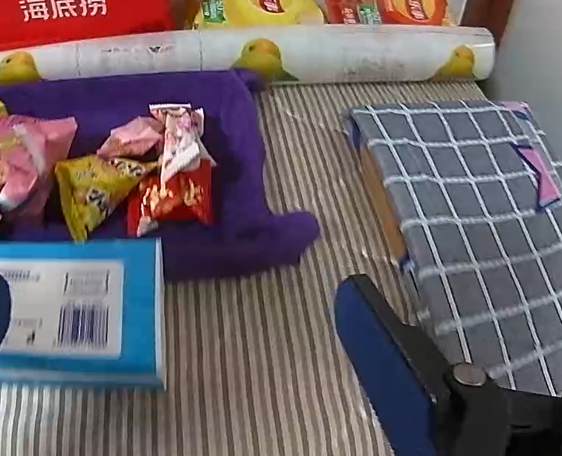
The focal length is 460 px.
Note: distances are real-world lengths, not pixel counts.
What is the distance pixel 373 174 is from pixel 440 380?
0.333 metres

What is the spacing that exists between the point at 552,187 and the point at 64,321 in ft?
1.438

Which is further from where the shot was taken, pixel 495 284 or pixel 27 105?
pixel 27 105

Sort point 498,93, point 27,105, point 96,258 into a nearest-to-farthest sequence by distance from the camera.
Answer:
point 96,258, point 27,105, point 498,93

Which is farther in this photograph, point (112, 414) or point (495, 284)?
point (495, 284)

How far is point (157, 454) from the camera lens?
0.862 ft

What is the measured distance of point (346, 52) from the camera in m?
0.452

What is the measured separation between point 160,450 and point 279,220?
0.580 feet

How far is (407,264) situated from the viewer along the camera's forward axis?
36.2cm

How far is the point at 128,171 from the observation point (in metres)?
0.340

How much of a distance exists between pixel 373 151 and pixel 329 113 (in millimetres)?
103

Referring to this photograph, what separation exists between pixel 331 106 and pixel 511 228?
0.226 m

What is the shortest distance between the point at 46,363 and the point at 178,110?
0.767ft

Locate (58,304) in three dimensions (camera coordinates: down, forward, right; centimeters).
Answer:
(5.0, 24.9, -13.0)

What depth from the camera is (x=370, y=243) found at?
0.382m

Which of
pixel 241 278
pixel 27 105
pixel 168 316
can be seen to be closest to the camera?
pixel 168 316

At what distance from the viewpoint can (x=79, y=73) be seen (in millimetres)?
397

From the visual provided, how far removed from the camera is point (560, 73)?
51.2 centimetres

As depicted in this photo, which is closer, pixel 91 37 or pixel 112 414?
pixel 112 414

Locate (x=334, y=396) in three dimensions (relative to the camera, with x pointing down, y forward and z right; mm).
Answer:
(117, 305, 41)

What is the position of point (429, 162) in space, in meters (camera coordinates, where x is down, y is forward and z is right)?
(-0.054, 0.394, 0.135)

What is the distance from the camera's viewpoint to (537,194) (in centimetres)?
39.7

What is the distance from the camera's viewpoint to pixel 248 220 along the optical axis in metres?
0.337
